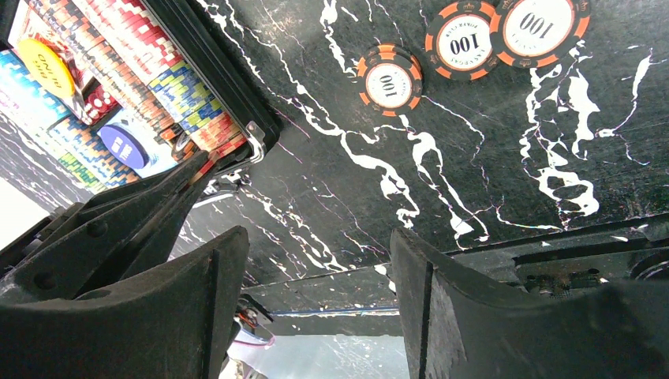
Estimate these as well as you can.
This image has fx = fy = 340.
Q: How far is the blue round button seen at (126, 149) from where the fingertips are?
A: about 25.0 cm
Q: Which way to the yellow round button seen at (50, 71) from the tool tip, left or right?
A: left
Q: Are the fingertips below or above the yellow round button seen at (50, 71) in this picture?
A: below
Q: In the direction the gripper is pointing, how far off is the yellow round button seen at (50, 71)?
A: about 17.7 cm
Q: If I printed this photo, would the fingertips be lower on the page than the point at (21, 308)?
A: no
